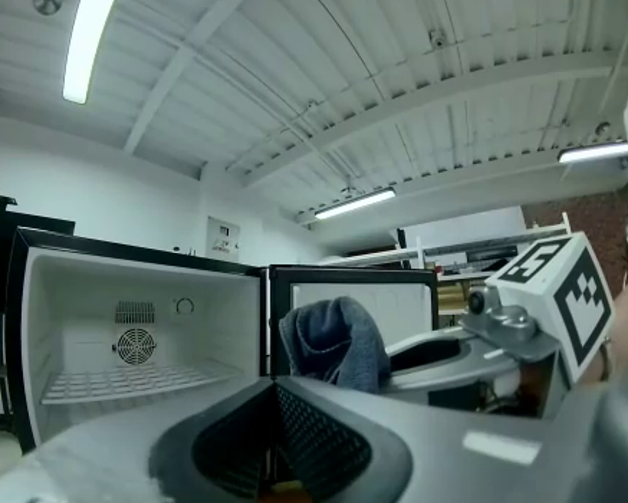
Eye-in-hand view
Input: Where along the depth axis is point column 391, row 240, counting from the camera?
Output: In this image, the depth of point column 391, row 240 is roughly 14.3 ft.
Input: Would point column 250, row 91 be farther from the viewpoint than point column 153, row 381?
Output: yep
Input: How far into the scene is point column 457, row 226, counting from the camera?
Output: The depth of point column 457, row 226 is 11.3 ft.
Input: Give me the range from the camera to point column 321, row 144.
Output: Point column 321, row 144 sits 7.2 ft from the camera.
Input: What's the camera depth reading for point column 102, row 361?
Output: Along the camera's viewing axis, point column 102, row 361 is 0.9 ft out.
